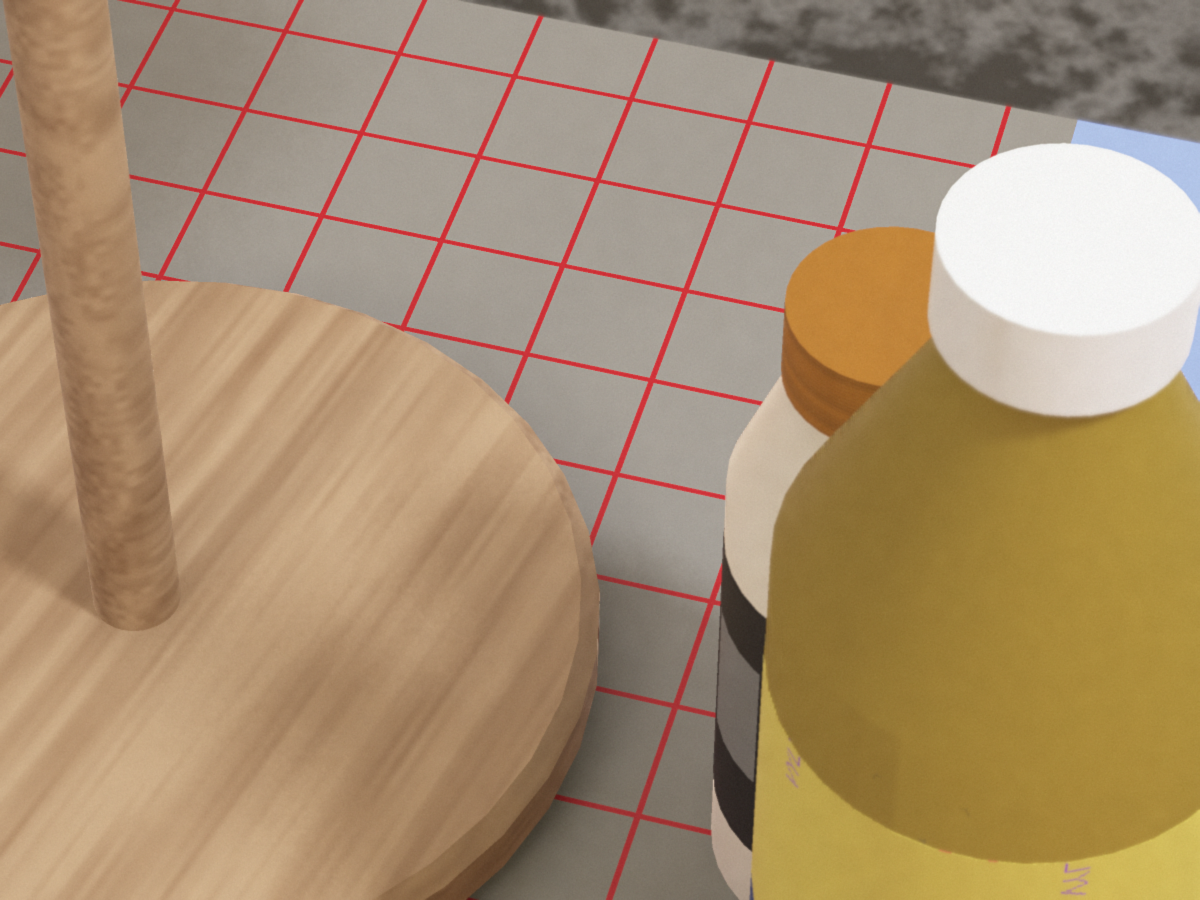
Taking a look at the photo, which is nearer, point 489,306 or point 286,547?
point 286,547

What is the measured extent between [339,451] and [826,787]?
185mm

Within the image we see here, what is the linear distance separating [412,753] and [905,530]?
166mm

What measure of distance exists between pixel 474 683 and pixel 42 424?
0.092m

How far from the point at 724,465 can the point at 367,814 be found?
10.3 cm

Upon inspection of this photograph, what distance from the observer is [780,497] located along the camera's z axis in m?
0.513

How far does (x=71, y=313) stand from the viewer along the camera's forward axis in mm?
544

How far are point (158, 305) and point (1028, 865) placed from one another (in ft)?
0.806

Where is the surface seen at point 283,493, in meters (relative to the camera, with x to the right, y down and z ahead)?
(-0.052, 0.007, 0.617)

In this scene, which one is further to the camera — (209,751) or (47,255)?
(209,751)

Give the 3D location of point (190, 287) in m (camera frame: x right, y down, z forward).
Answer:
(-0.071, -0.028, 0.648)

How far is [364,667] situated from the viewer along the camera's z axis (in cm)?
59.2

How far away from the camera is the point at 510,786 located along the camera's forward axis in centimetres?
57.7

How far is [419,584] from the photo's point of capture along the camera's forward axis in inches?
23.77

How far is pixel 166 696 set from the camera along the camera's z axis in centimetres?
58.8

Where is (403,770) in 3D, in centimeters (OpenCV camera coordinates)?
(-3.0, 4.9, 57.9)

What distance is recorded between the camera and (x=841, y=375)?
492 mm

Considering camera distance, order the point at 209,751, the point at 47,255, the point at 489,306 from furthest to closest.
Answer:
the point at 489,306 > the point at 209,751 > the point at 47,255

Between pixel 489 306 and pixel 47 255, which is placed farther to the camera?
pixel 489 306

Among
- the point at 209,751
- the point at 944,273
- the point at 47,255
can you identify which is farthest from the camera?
the point at 209,751

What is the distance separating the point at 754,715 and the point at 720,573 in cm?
8.2

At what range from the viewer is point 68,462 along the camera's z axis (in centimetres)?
62.1

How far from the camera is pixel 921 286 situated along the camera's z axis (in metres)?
0.502
